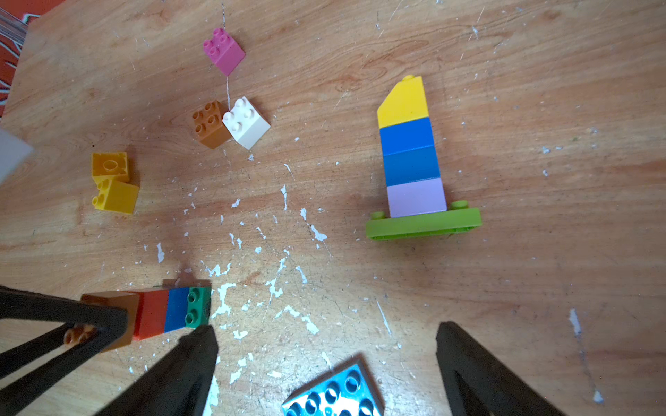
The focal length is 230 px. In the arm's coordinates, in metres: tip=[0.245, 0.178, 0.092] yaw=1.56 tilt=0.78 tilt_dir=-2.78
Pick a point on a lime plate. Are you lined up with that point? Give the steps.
Lime plate: at (423, 224)
Spot straight below the gripper: (365, 305)
Error right in the image ≈ 0.042 m
Error up in the image ≈ 0.047 m
Image right, in the arm's axes = (cos(yaw), sin(yaw)) = (cos(1.56), sin(1.56)) = (0.011, 1.000)
Image up, in the arm's axes = (-sin(yaw), cos(yaw)) = (-1.000, 0.011)
Move = error right * image right + error up * image up = 0.042 * (0.011, 1.000) + 0.047 * (-1.000, 0.011) = (-0.047, 0.043) m
Goal = tip + move = (0.245, 0.178) + (-0.047, 0.043) = (0.198, 0.221) m
Distance to move = sqrt((-0.047)^2 + 0.043^2) = 0.064 m
Lined up (within 0.02 m)? 0.064 >= 0.02, so no
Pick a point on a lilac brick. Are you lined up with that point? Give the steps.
Lilac brick: at (416, 196)
Spot straight below the gripper: (365, 305)
Error right in the image ≈ 0.039 m
Error up in the image ≈ 0.064 m
Image right, in the arm's axes = (cos(yaw), sin(yaw)) = (cos(1.56), sin(1.56)) = (0.011, 1.000)
Image up, in the arm's axes = (-sin(yaw), cos(yaw)) = (-1.000, 0.011)
Move = error right * image right + error up * image up = 0.039 * (0.011, 1.000) + 0.064 * (-1.000, 0.011) = (-0.064, 0.040) m
Goal = tip + move = (0.245, 0.178) + (-0.064, 0.040) = (0.181, 0.218) m
Distance to move = sqrt((-0.064)^2 + 0.040^2) = 0.075 m
Lined up (within 0.02 m)? 0.075 >= 0.02, so no
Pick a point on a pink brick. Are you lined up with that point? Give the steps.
Pink brick: at (223, 50)
Spot straight below the gripper: (365, 305)
Error right in the image ≈ -0.139 m
Error up in the image ≈ 0.233 m
Image right, in the arm's axes = (cos(yaw), sin(yaw)) = (cos(1.56), sin(1.56)) = (0.011, 1.000)
Image up, in the arm's axes = (-sin(yaw), cos(yaw)) = (-1.000, 0.011)
Move = error right * image right + error up * image up = -0.139 * (0.011, 1.000) + 0.233 * (-1.000, 0.011) = (-0.235, -0.136) m
Goal = tip + move = (0.245, 0.178) + (-0.235, -0.136) = (0.010, 0.042) m
Distance to move = sqrt((-0.235)^2 + (-0.136)^2) = 0.272 m
Lined up (within 0.02 m)? 0.272 >= 0.02, so no
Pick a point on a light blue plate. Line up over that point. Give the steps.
Light blue plate: at (335, 392)
Spot straight below the gripper: (365, 305)
Error right in the image ≈ -0.019 m
Error up in the image ≈ -0.050 m
Image right, in the arm's axes = (cos(yaw), sin(yaw)) = (cos(1.56), sin(1.56)) = (0.011, 1.000)
Image up, in the arm's axes = (-sin(yaw), cos(yaw)) = (-1.000, 0.011)
Move = error right * image right + error up * image up = -0.019 * (0.011, 1.000) + (-0.050) * (-1.000, 0.011) = (0.050, -0.020) m
Goal = tip + move = (0.245, 0.178) + (0.050, -0.020) = (0.295, 0.158) m
Distance to move = sqrt(0.050^2 + (-0.020)^2) = 0.054 m
Already lined up (within 0.02 m)? 0.054 >= 0.02, so no
